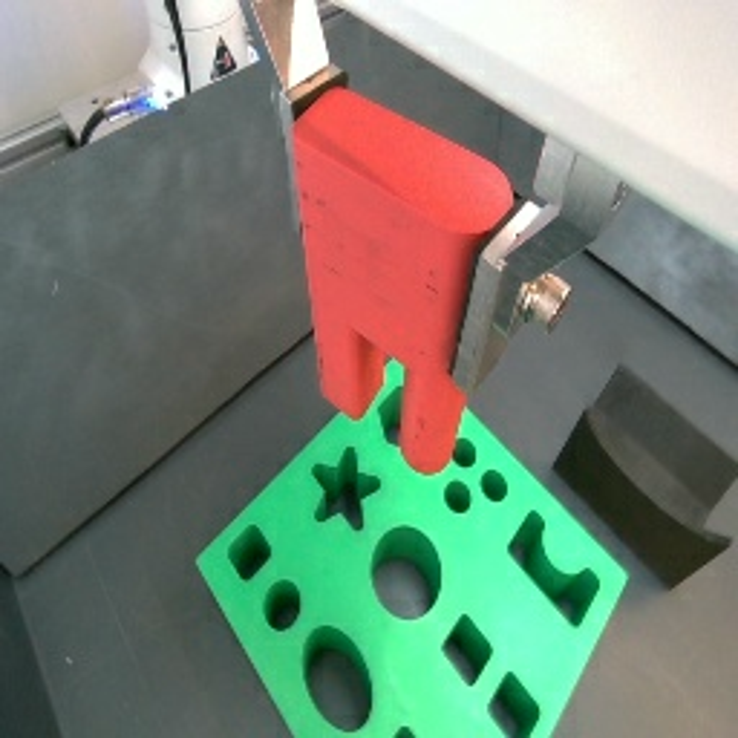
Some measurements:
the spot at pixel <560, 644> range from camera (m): 0.316
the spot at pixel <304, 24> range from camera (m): 0.140
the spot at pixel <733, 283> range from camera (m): 0.472
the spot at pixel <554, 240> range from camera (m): 0.103
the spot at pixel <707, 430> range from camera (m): 0.462
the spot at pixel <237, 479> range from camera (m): 0.424
